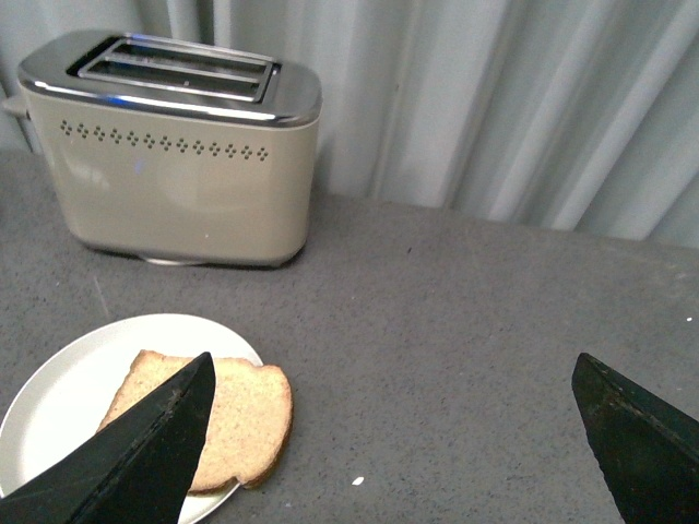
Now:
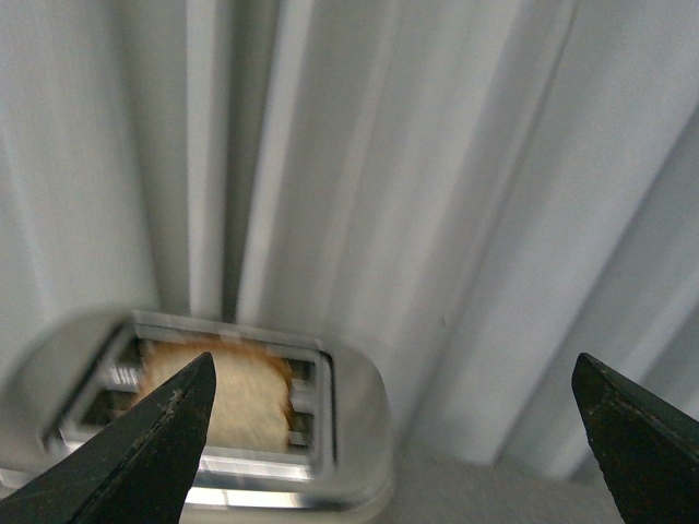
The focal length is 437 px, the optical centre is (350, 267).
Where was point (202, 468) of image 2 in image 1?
[175, 93]
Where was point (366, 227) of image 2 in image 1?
out of view
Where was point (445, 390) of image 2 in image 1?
[399, 142]
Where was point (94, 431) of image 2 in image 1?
[101, 75]
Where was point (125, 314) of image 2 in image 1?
[119, 34]
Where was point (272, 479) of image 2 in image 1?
[224, 104]
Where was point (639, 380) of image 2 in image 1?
[558, 115]
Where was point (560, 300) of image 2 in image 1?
[480, 26]
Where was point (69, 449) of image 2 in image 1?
[84, 78]
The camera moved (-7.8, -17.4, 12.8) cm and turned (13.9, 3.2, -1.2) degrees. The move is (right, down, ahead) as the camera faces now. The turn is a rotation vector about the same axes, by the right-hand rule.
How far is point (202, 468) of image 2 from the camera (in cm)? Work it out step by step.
Same point in image 1: (175, 93)
Lens distortion: small
With the camera's turn undone = (175, 93) rotated by (-13.9, -3.2, 1.2) degrees = (161, 201)
Parallax in y = 201 - 468 = -267 px
Pixels from centre = 201 - 267 = -66 px
Depth = (focal length × move down - pixels from centre × move ahead) / parallax = (437 × (-17.4) - (-66) × 12.8) / (-267) = (-7603.8 - (-844.8)) / (-267) = -6759 / (-267) = 25.3 cm
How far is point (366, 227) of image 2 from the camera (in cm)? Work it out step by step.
Same point in image 1: out of view, so can't triangulate
Depth ≈ 43.2 cm
